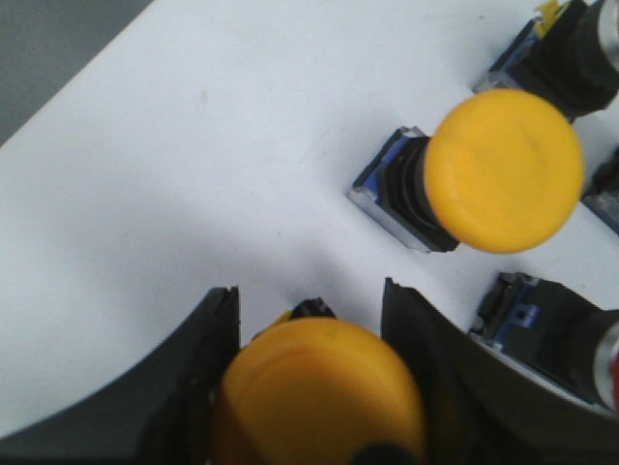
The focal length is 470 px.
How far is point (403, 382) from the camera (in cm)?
9.1
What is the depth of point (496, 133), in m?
0.109
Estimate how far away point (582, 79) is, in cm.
14.7
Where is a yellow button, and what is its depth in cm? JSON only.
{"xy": [504, 174], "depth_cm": 10.9}
